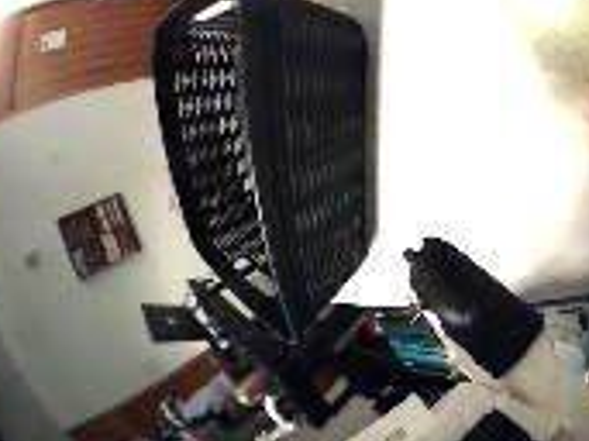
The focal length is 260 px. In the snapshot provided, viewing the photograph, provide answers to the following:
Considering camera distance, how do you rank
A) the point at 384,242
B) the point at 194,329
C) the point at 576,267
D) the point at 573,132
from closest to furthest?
the point at 573,132, the point at 576,267, the point at 384,242, the point at 194,329

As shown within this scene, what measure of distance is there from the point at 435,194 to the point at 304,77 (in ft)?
0.522

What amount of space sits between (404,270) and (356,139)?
0.560ft

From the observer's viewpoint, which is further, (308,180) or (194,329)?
(194,329)

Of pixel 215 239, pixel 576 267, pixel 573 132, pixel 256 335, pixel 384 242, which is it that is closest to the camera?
pixel 573 132

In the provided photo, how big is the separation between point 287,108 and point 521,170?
0.608 ft

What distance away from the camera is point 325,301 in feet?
0.947

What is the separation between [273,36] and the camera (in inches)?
5.49

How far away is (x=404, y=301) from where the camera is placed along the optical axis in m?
0.326

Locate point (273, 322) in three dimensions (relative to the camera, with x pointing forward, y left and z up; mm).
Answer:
(336, 31, -128)

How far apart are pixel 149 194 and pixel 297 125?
2.553 metres

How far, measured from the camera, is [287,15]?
0.141 meters

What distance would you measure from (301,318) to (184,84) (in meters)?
0.357

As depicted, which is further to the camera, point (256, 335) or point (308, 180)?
point (256, 335)

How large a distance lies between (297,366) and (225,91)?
33.77 inches

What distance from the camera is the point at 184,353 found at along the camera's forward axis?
94.46 inches

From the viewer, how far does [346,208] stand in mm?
264

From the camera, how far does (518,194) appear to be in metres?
0.155

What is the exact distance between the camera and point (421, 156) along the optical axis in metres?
0.212

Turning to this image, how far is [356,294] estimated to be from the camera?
401 millimetres

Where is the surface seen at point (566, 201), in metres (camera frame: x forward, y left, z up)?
(0.124, -0.200, 0.002)

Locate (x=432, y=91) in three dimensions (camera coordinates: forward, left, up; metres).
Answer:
(0.174, -0.110, 0.106)

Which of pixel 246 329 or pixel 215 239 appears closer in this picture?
pixel 215 239
